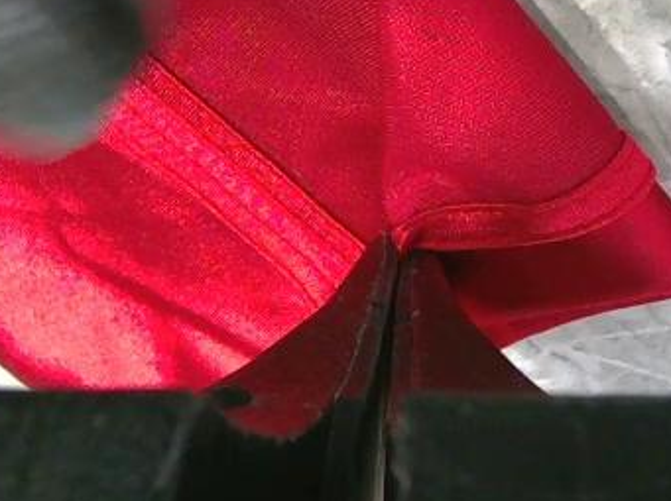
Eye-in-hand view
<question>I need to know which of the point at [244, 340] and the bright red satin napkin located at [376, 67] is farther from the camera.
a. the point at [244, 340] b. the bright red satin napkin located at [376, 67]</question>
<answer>a. the point at [244, 340]</answer>
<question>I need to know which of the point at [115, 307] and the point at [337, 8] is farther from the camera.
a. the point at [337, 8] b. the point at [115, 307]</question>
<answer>b. the point at [115, 307]</answer>
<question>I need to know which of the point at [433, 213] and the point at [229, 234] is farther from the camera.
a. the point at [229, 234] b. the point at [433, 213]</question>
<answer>a. the point at [229, 234]</answer>
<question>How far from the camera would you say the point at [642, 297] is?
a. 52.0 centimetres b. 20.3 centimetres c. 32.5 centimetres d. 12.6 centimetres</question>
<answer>d. 12.6 centimetres</answer>
